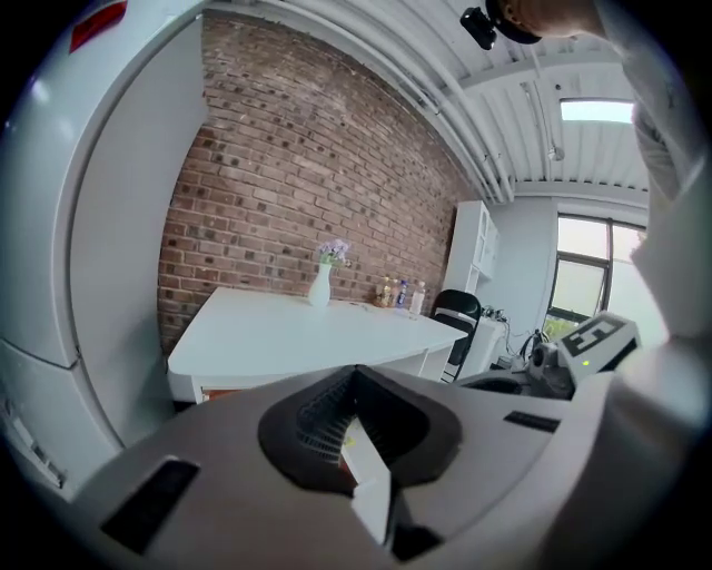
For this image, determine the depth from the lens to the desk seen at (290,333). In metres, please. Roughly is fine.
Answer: Approx. 0.5 metres.
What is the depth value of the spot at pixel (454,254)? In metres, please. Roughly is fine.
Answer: Approx. 1.6 metres.
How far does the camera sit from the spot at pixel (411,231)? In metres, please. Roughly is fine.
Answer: Approx. 1.3 metres.
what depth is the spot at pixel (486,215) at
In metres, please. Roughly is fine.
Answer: Approx. 1.5 metres.
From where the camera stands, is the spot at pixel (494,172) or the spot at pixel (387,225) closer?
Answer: The spot at pixel (387,225).
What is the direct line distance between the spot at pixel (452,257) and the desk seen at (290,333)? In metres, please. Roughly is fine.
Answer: Approx. 1.7 metres.
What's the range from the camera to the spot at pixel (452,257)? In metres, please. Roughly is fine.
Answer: Approx. 1.6 metres.
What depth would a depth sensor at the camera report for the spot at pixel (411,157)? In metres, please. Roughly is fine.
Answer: Approx. 1.1 metres.
